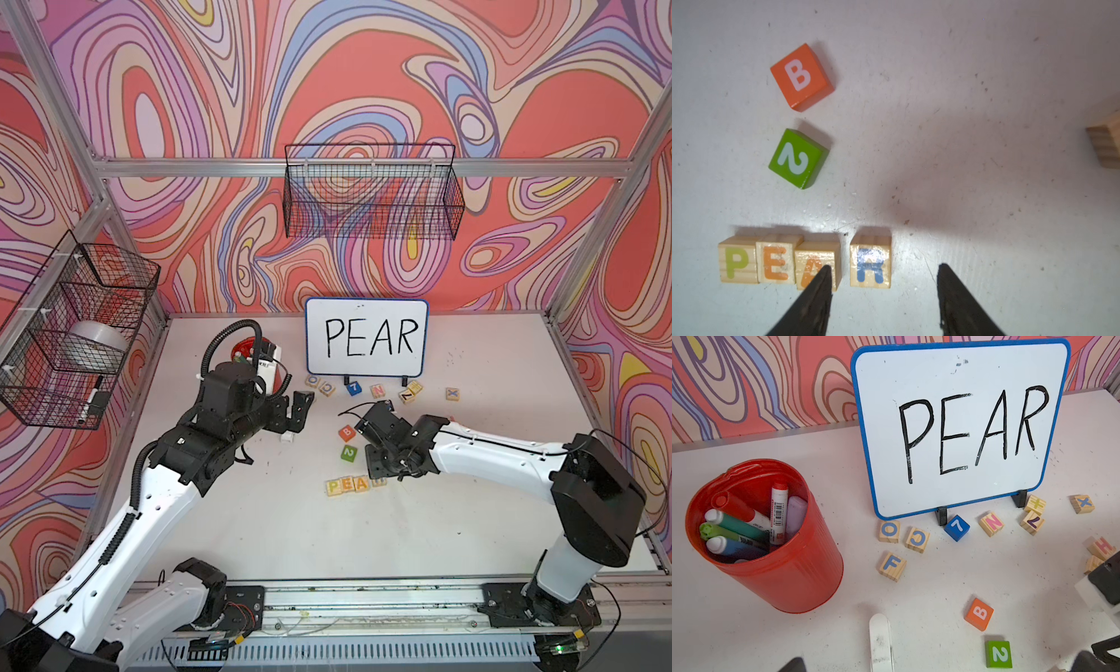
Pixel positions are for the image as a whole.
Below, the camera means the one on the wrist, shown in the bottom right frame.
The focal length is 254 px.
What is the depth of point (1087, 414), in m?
0.629
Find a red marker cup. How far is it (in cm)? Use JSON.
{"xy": [785, 558], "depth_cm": 22.1}
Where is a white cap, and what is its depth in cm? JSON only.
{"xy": [880, 645], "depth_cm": 29.1}
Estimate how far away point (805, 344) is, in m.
0.414
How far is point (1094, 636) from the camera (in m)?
0.363
